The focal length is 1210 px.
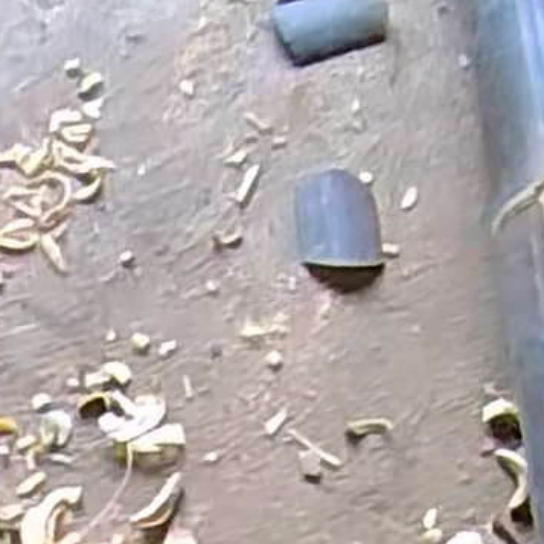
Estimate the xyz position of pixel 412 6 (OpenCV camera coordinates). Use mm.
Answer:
(81, -154, 718)

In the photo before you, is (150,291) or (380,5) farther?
(380,5)

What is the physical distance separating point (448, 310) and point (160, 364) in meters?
0.146

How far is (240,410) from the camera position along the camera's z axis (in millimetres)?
566

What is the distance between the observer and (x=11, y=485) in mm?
536

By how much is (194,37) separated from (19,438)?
26.2 cm

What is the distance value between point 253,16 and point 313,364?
22.9 centimetres

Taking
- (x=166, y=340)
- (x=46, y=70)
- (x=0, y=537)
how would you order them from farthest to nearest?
(x=46, y=70) > (x=166, y=340) > (x=0, y=537)

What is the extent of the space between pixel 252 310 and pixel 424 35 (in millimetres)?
213

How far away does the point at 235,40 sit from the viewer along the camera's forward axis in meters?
0.695

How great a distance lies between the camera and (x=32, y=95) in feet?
2.166

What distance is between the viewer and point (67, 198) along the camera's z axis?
0.624 m

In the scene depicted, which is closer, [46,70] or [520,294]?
[520,294]

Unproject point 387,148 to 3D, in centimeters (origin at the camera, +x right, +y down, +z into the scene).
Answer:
(6.2, -6.6, 65.8)

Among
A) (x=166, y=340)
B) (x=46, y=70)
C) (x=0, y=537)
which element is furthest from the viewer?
(x=46, y=70)

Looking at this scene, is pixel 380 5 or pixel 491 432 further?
pixel 380 5

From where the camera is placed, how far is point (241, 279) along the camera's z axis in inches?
23.87

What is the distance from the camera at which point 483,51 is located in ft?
2.102

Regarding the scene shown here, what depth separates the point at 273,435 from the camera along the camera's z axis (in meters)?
0.560

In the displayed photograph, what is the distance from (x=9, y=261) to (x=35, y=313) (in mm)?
33

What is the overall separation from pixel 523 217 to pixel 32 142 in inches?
10.15

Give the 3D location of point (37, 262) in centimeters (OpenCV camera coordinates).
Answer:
(-11.7, -0.4, 60.5)

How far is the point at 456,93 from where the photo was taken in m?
0.687
